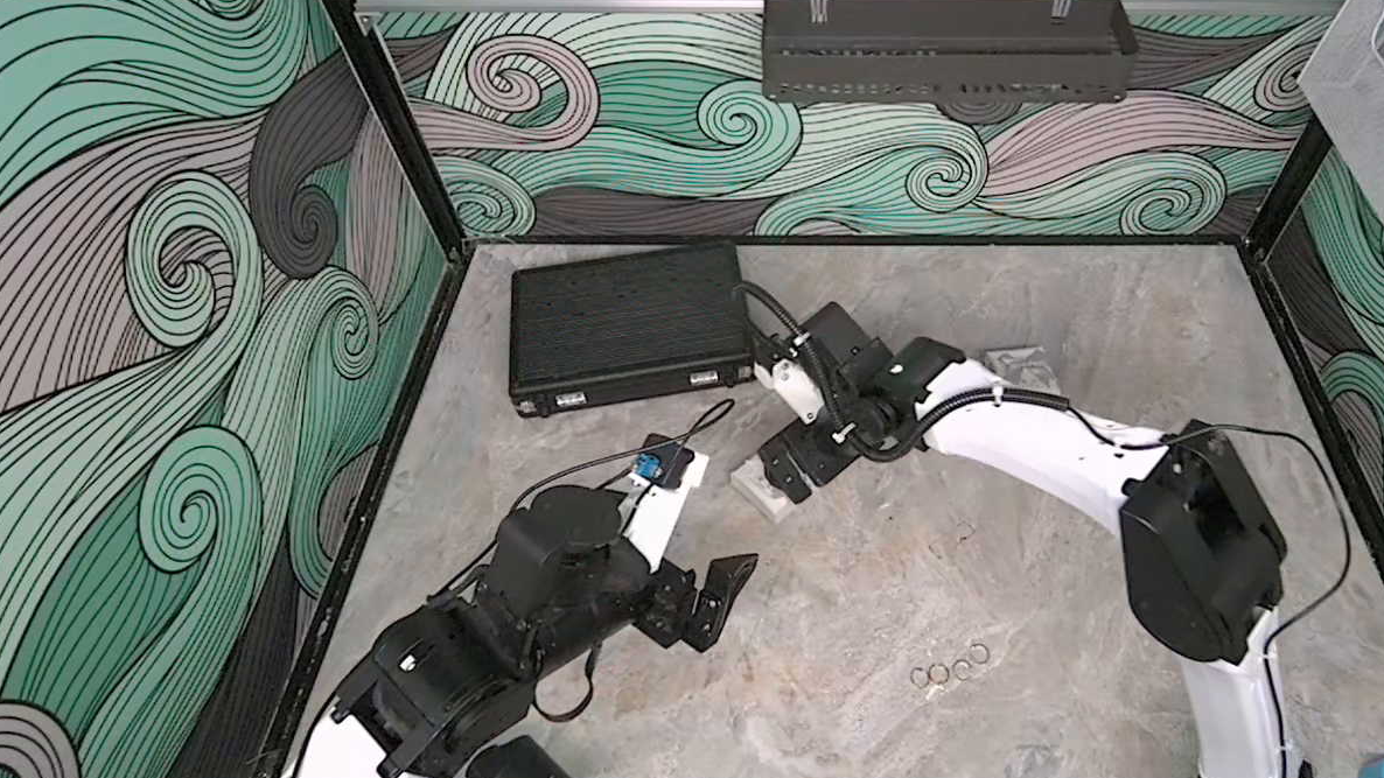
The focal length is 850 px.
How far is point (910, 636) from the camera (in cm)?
87.2
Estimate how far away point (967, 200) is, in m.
1.230
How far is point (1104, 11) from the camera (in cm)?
96.6
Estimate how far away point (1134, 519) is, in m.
0.500
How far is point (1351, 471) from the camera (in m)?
1.054
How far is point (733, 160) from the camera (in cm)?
117.0
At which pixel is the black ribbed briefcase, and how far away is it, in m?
(585, 336), 1.050 m
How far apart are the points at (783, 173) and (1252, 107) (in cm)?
63.2
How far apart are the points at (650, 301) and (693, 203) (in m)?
0.216
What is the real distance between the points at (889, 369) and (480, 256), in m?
0.782
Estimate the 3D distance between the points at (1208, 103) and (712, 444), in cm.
78.1
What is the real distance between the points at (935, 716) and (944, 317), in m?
0.508
